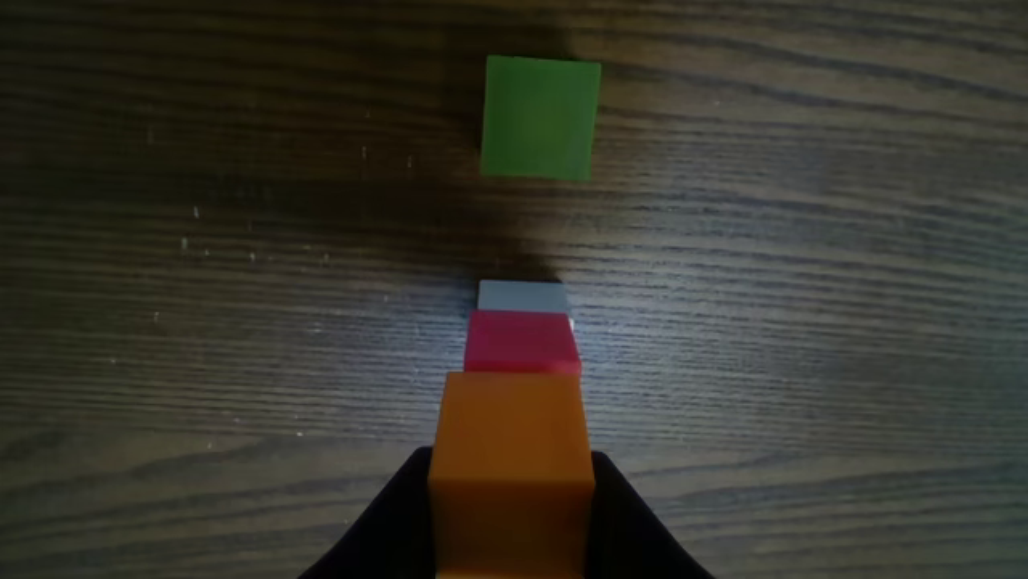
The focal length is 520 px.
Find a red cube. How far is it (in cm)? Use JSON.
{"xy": [521, 341], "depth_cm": 12.5}
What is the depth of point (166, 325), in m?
0.165
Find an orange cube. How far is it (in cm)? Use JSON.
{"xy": [509, 433], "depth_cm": 8.8}
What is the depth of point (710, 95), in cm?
14.2
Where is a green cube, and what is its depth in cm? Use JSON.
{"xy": [540, 118], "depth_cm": 12.3}
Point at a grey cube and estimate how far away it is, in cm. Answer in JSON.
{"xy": [526, 296], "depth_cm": 15.3}
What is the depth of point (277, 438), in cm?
18.2
